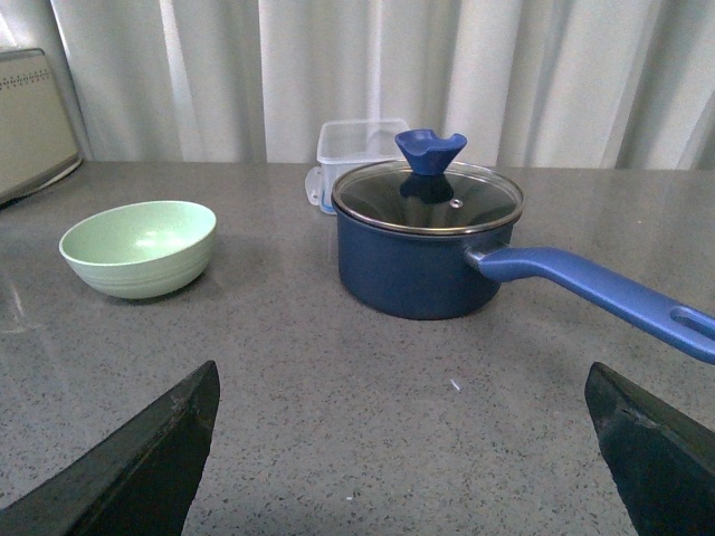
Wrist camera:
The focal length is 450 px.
From the wrist camera view, how far is the long blue handle at (674, 323) from the fingertips? [metres] Answer in a sentence. The distance separating the long blue handle at (674, 323) from the fingertips is 0.20 meters.
